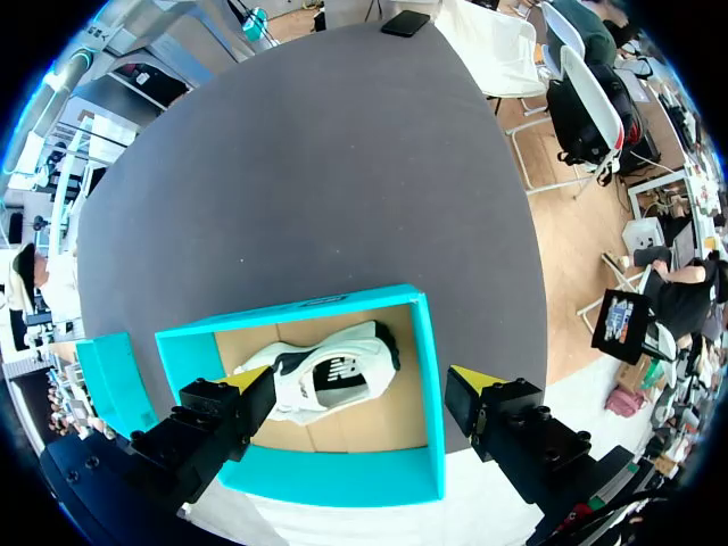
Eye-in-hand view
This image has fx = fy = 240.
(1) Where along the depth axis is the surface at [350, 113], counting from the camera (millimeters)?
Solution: 349 mm
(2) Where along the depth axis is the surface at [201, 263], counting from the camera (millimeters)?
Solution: 389 mm
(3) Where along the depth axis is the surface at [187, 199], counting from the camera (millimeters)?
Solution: 392 mm
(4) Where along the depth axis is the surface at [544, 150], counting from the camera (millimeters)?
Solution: 972 mm
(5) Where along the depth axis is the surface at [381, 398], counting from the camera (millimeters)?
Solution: 350 mm
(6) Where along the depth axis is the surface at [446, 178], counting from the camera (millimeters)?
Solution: 336 mm
